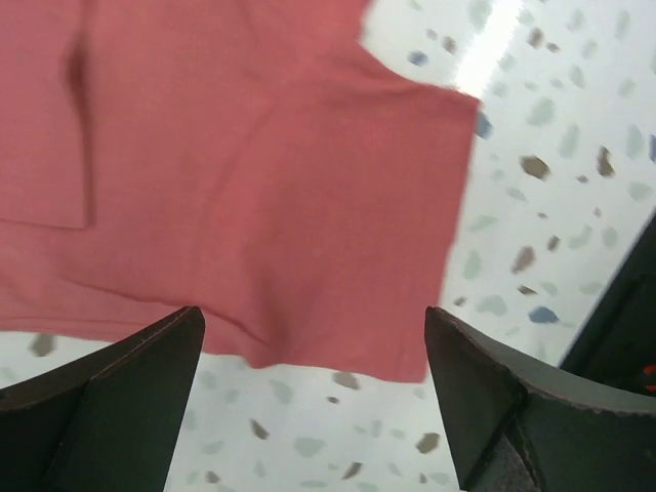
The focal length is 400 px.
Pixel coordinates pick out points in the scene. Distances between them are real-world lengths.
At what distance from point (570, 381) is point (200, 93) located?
236mm

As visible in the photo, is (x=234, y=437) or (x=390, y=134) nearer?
(x=390, y=134)

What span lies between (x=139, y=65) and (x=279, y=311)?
0.563 ft

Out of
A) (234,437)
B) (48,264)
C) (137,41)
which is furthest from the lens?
(234,437)

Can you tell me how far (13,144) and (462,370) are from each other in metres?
0.279

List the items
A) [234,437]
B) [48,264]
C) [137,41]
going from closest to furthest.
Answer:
[137,41]
[48,264]
[234,437]

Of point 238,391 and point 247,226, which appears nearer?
point 247,226

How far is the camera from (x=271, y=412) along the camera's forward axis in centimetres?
28.0

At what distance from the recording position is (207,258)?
0.257 meters

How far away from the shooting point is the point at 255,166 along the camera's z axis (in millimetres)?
247

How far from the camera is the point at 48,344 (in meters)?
0.262

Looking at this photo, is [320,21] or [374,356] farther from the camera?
[374,356]

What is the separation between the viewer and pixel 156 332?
0.370ft

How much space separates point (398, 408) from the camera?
0.934ft

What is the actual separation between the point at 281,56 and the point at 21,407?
0.223 metres

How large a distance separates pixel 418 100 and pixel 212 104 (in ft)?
0.411

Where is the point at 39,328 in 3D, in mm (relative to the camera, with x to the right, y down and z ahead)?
(-194, 52, 259)

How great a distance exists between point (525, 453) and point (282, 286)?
0.202 m

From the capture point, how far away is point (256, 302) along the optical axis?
26.3 cm

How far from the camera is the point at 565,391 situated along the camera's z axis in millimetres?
74

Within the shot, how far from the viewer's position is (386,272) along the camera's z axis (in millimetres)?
264

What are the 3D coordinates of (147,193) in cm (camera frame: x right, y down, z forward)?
(-11.7, -3.5, 24.7)

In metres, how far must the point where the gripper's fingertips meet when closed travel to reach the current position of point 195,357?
0.044

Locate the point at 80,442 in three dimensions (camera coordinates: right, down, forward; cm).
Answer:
(-4.8, 3.7, 7.5)

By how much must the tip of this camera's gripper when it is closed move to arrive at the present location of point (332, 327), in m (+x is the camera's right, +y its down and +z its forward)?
(0.007, 0.028, 0.122)

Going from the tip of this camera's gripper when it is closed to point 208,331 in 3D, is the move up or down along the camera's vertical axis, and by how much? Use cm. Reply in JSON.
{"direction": "down", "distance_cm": 3.0}

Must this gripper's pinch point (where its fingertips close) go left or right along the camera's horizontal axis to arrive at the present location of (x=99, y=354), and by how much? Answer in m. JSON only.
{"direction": "left", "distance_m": 0.049}
